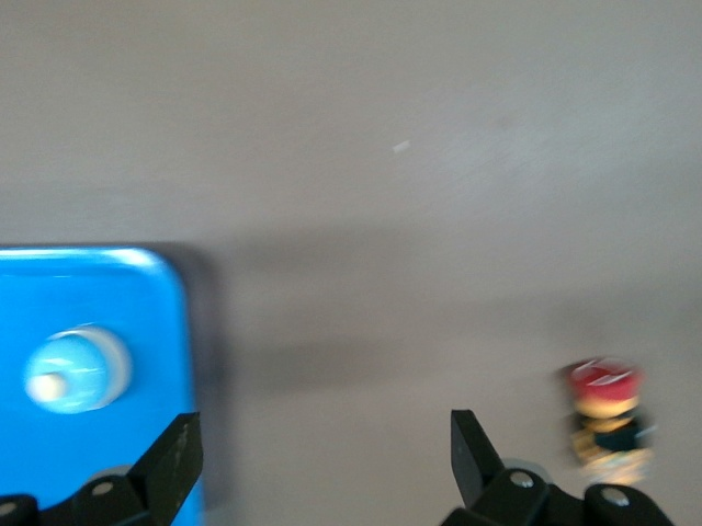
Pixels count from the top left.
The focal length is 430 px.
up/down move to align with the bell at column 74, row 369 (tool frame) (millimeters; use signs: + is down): 31
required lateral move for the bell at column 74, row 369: left
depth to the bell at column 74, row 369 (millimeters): 300
